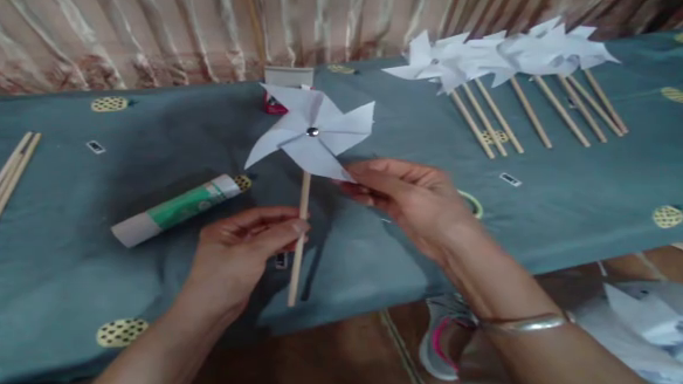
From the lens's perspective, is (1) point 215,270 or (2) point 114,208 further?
(2) point 114,208

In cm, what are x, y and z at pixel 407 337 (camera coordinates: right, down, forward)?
(11.5, 35.1, 75.3)

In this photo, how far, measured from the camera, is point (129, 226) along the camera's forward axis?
0.311 m

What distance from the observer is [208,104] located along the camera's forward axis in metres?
0.403

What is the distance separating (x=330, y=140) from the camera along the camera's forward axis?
0.303m

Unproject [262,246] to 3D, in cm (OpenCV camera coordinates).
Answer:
(-5.8, 5.1, 27.1)

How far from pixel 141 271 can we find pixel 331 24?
681mm

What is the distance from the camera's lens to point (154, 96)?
40.2 cm

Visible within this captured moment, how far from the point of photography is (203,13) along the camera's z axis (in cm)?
62.0

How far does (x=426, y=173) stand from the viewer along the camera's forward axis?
30.4cm

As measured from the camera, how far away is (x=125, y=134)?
381mm

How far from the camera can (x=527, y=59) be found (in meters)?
0.489

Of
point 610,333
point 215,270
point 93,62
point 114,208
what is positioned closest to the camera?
point 215,270

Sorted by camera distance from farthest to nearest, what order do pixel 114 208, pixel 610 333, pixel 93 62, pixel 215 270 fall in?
1. pixel 93 62
2. pixel 610 333
3. pixel 114 208
4. pixel 215 270

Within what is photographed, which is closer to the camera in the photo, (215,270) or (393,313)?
(215,270)

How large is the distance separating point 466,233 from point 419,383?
60.2cm

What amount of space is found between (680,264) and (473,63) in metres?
0.916

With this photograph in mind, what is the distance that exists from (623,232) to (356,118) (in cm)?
32.9

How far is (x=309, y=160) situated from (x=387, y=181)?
0.064m

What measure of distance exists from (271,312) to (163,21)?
26.82 inches

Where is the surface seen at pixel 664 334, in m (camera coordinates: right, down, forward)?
(0.356, 0.206, 0.490)

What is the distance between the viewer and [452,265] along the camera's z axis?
284 millimetres
